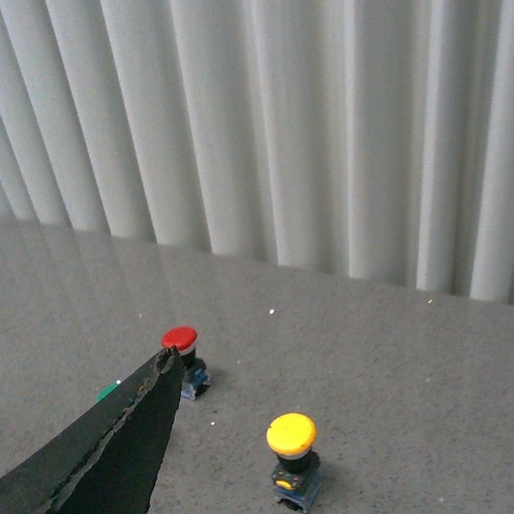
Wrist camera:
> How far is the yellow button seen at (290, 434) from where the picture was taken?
32.6 centimetres.
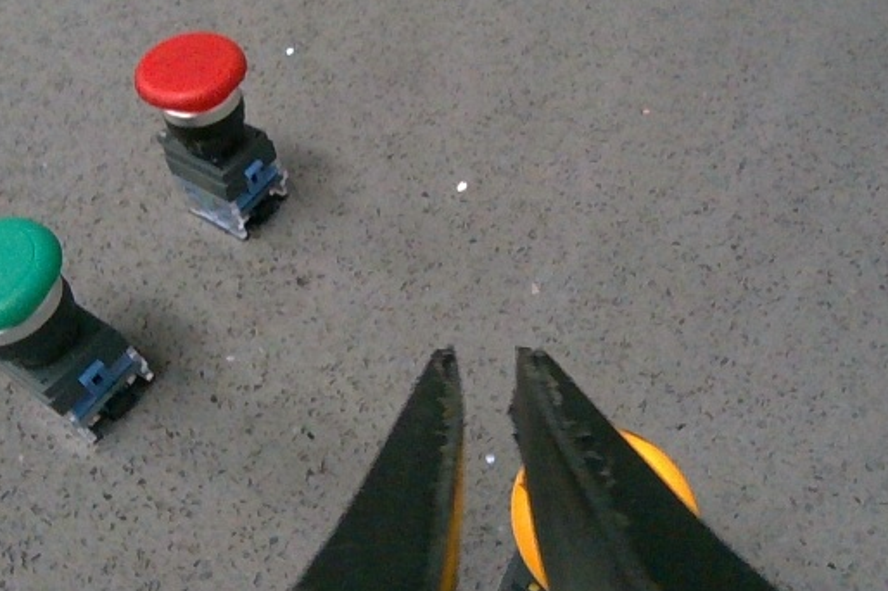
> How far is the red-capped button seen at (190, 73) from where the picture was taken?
23.3 centimetres.
